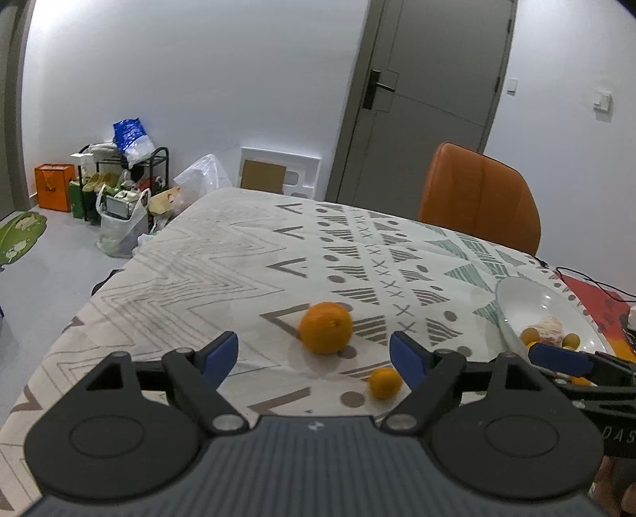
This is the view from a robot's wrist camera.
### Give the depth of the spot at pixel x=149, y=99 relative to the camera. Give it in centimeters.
140.0 centimeters

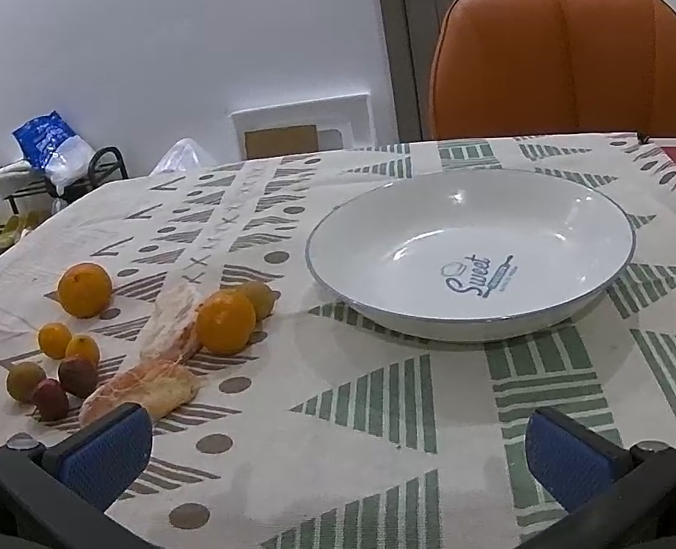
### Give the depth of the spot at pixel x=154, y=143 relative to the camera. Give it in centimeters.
203.3 centimeters

